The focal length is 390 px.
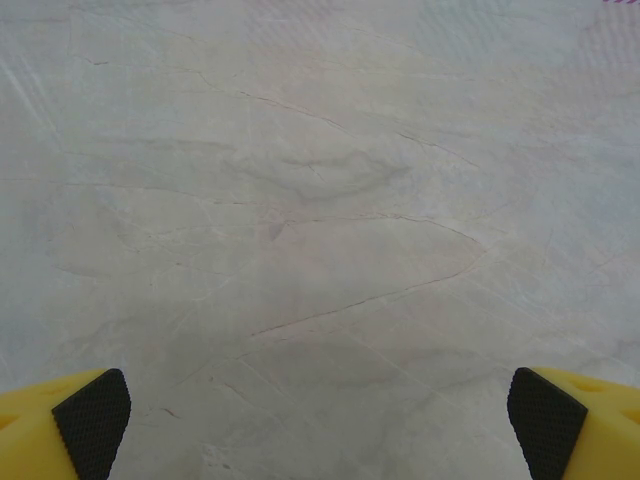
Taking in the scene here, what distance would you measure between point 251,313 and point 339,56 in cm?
20.5

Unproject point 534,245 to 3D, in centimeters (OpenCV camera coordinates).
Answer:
(11.0, 0.2, 19.5)

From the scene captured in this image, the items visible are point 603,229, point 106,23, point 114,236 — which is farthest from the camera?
point 106,23

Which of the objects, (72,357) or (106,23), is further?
(106,23)

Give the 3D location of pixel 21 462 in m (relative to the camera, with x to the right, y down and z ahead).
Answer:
(-0.046, 0.035, 0.061)

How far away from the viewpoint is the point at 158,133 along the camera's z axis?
8.73 inches

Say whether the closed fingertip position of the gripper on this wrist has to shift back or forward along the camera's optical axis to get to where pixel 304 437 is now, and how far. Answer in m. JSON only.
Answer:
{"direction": "forward", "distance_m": 0.046}

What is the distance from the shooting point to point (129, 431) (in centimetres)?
13.5

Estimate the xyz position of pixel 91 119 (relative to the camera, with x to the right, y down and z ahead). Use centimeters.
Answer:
(-12.9, -7.0, 22.4)

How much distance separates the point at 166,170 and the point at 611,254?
0.23 m

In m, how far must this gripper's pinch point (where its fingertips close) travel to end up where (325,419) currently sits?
0.06

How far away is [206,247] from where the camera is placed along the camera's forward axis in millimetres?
181

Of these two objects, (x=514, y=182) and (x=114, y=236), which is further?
(x=514, y=182)

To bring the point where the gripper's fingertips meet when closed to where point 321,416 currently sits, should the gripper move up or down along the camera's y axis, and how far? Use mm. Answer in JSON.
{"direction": "down", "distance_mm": 29}

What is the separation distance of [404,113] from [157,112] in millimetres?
151

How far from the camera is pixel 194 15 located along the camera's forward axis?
30.0cm

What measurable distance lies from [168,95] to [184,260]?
123 millimetres

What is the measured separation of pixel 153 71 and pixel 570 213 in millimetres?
265

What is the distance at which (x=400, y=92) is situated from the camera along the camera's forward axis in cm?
26.0

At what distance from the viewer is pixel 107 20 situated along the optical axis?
0.29 metres

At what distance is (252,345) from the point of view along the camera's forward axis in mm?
156

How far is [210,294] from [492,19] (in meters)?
0.33

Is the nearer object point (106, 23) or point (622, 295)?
point (622, 295)

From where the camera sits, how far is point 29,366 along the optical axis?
0.476 feet

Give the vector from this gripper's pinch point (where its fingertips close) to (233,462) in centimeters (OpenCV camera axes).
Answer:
(-2.8, 4.0, 4.0)

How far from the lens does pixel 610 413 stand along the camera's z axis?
66 millimetres

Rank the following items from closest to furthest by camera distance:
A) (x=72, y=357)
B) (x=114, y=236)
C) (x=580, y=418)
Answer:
(x=580, y=418) < (x=72, y=357) < (x=114, y=236)
